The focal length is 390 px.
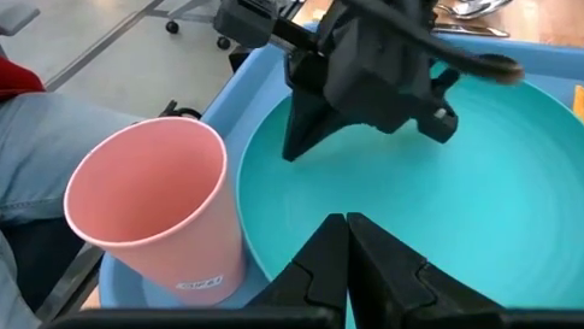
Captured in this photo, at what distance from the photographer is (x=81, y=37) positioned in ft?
7.021

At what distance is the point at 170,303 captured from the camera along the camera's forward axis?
0.850 feet

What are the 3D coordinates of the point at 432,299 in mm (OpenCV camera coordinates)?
(22, 21, 60)

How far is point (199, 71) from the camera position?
1.773 m

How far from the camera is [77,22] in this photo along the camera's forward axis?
7.405ft

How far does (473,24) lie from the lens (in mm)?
410

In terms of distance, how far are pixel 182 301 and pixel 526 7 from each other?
45.4cm

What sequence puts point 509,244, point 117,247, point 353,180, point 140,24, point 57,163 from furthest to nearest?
1. point 140,24
2. point 57,163
3. point 353,180
4. point 509,244
5. point 117,247

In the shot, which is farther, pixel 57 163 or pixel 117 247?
pixel 57 163

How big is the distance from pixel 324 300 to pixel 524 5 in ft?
1.599

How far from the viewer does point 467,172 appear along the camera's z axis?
0.285 meters

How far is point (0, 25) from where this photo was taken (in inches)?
28.40

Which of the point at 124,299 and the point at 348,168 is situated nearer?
the point at 124,299

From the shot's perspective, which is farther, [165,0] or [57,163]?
[165,0]

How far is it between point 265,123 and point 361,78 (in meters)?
0.134

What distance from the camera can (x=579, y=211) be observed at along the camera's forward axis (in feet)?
0.800

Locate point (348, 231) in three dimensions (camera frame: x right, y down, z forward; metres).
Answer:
(0.013, 0.016, 0.092)

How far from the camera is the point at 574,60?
331 millimetres

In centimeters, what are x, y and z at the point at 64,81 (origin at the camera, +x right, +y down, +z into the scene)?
(-109.1, -39.9, 189.6)

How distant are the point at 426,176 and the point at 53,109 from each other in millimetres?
617

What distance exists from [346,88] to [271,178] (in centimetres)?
11.7

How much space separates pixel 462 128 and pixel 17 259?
2.166 feet

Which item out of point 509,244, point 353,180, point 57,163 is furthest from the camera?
point 57,163
